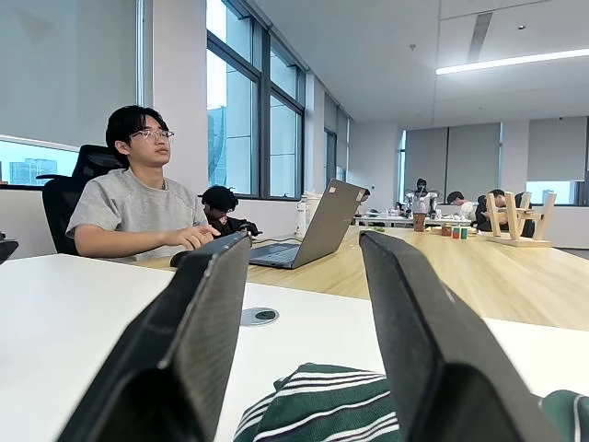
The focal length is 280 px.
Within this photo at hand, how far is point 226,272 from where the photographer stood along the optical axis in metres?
0.077

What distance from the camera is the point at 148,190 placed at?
0.958 metres

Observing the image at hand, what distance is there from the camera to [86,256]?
0.807 meters

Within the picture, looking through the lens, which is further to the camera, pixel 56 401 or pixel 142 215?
pixel 142 215

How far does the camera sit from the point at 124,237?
0.814m

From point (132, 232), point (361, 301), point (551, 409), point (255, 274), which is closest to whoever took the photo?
point (551, 409)

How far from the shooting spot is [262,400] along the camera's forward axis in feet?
0.639

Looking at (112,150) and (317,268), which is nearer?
(317,268)

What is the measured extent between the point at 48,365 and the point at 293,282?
14.61 inches

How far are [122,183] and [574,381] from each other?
1.101 meters

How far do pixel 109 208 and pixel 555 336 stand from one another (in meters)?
1.056

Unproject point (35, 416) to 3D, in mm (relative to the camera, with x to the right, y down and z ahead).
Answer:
(-175, 122, 181)

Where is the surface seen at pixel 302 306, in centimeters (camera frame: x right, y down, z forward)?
(0.6, 10.2, 39.0)

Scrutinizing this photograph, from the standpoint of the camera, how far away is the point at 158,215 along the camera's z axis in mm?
970

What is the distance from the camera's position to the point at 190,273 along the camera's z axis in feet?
0.221

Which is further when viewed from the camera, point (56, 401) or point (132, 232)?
point (132, 232)

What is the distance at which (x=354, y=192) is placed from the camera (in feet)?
2.794

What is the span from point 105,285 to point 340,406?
482 millimetres

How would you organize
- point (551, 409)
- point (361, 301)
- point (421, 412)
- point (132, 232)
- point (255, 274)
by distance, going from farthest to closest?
point (132, 232) > point (255, 274) > point (361, 301) > point (551, 409) > point (421, 412)

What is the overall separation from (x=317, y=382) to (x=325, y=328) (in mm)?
116

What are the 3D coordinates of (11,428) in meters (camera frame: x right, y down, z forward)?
(-0.181, 0.124, 0.169)

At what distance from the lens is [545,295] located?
1.620 feet
